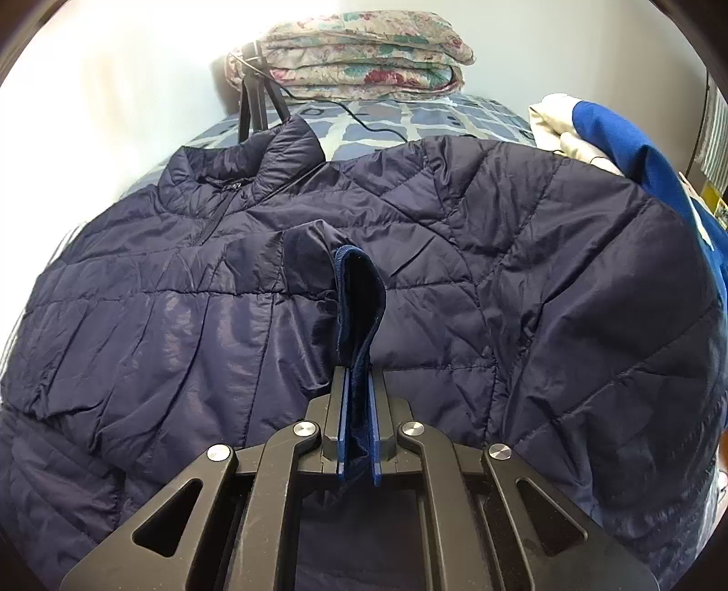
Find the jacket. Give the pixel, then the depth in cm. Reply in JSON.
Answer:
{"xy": [501, 273], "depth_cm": 15.2}

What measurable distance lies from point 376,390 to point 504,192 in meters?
0.14

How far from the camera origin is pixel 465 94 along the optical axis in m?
0.92

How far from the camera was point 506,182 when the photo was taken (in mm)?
152

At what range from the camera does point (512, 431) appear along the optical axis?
10.2cm

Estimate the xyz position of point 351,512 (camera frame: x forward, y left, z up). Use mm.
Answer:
(98, 3, -92)

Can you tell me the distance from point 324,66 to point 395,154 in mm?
678

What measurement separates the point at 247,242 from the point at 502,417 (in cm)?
20.8

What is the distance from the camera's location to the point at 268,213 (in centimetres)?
23.2

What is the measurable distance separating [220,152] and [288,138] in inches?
4.60

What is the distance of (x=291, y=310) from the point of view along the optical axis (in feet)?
0.54

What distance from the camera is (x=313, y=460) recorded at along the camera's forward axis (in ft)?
0.22

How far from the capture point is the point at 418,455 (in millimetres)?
68

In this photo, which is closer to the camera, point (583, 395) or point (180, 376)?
point (583, 395)

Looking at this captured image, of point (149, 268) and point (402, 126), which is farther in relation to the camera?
point (402, 126)

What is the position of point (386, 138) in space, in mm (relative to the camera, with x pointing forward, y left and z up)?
(432, -52, 289)

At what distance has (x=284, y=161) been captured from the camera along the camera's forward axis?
0.25 meters

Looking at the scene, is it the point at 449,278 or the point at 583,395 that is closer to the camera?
the point at 583,395
